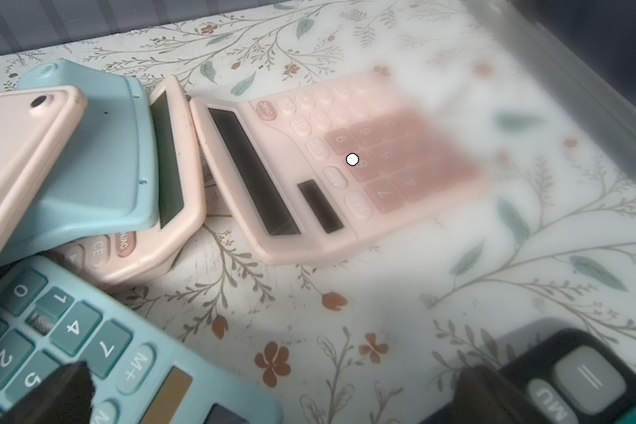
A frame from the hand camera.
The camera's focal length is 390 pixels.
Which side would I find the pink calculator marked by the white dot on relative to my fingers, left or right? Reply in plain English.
To bring the tool in line with the pink calculator marked by the white dot, nudge it right.
